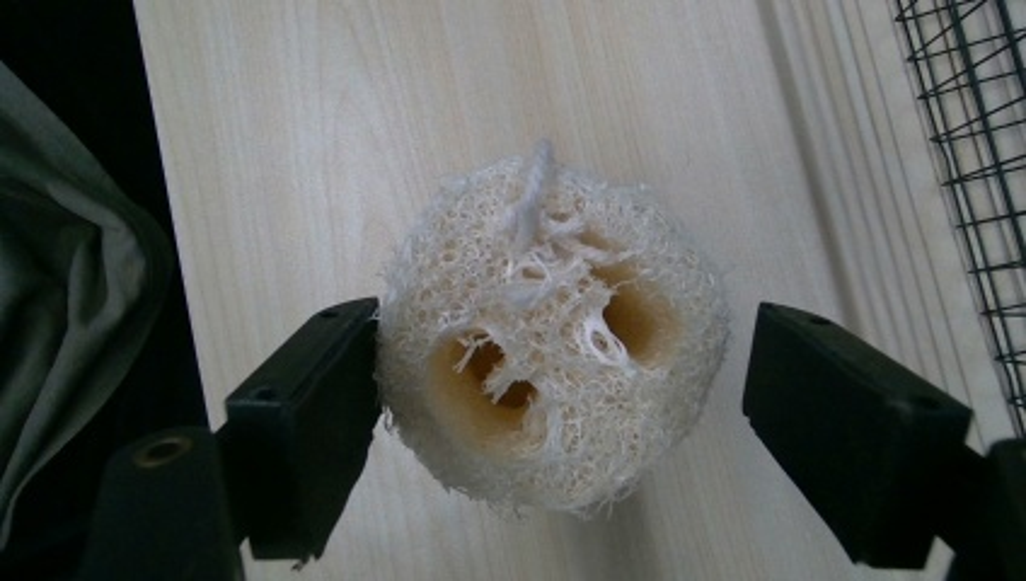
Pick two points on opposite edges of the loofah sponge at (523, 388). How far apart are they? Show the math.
Real size ≈ 5.9 cm
Endpoints: (475, 498), (612, 187)
Apparent size = √((612 − 475)² + (498 − 187)²) = 340 px
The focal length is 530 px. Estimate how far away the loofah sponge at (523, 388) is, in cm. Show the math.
Distance = focal length × real size ÷ apparent size = 530 × 5.9 ÷ 340 = 9.2 cm
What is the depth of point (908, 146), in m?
0.160
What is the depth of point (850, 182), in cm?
16.1
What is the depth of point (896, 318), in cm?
15.8
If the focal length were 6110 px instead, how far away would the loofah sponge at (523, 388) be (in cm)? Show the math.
Distance = focal length × real size ÷ apparent size = 6110 × 5.9 ÷ 340 = 106.0 cm
